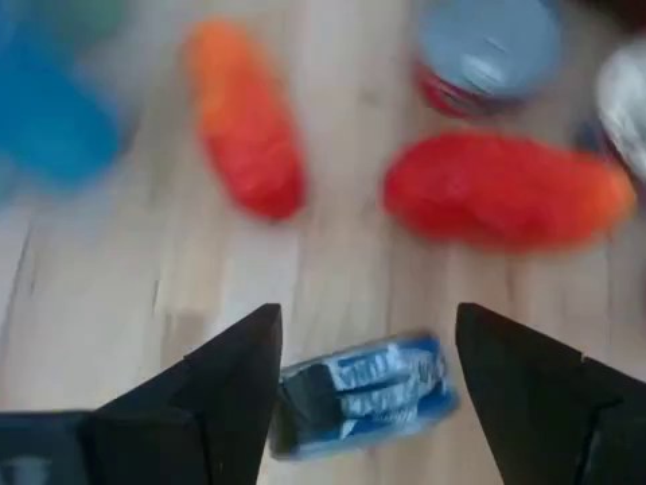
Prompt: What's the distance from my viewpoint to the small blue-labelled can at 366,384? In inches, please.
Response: Depth: 6.1 in.

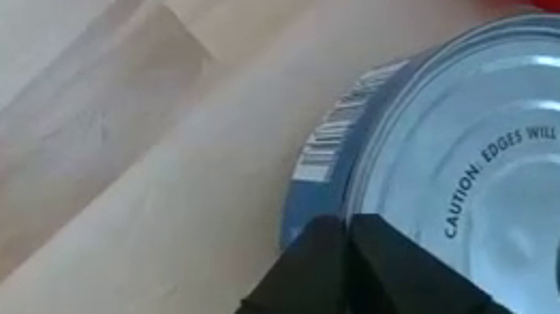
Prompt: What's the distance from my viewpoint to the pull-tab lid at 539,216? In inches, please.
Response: Depth: 4.9 in.

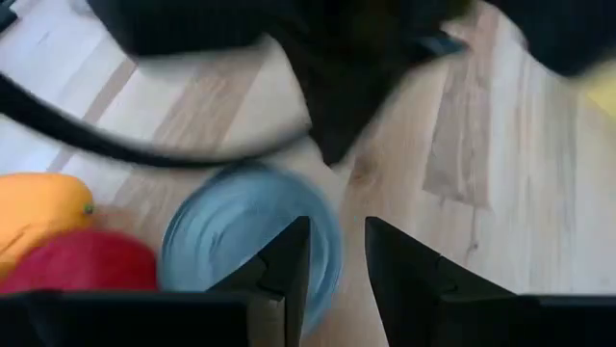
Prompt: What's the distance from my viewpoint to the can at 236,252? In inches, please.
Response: Depth: 5.9 in.

